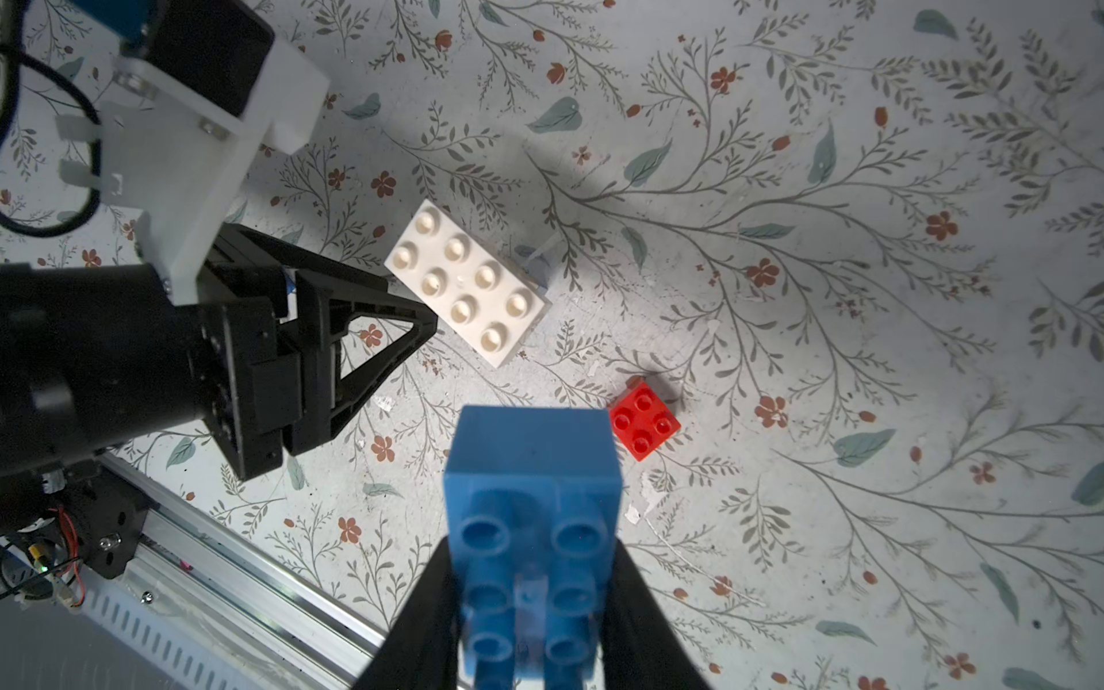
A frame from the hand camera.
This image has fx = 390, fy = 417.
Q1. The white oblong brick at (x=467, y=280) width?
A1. Around 3.2 centimeters across.

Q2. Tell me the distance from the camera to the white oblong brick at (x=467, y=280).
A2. Its depth is about 15.3 centimeters.

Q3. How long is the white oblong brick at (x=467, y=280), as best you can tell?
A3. It measures roughly 6.4 centimeters.

